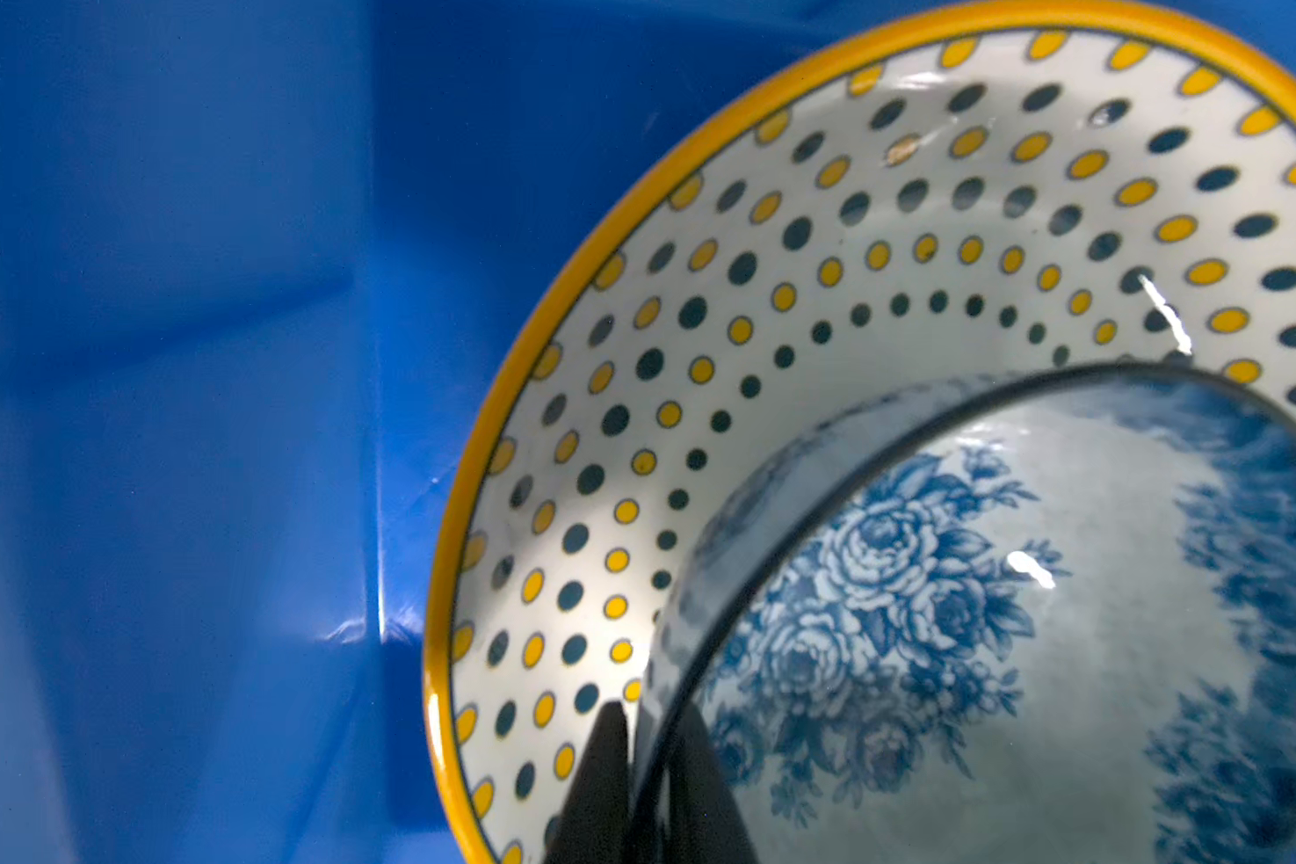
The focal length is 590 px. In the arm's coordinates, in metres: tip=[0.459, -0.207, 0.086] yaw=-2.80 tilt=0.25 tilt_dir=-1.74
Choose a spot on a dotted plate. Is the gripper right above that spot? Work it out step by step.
Dotted plate: pixel (1034, 184)
Going straight down, the gripper lands at: (615, 612)
Error right in the image ≈ 0.082 m
Error up in the image ≈ 0.080 m
Image right, in the arm's axes = (cos(yaw), sin(yaw)) = (cos(-2.80), sin(-2.80)) = (-0.942, -0.335)
Image up, in the arm's axes = (-sin(yaw), cos(yaw)) = (0.335, -0.942)
Move = error right × image right + error up × image up = 0.082 × (-0.942, -0.335) + 0.080 × (0.335, -0.942) = (-0.050, -0.103) m
Goal = tip + move = (0.459, -0.207) + (-0.050, -0.103) = (0.409, -0.310) m
Distance to move = √((-0.050)² + (-0.103)²) = 0.114 m
Lined up (within 0.02 m)? 0.114 ≥ 0.02, so no
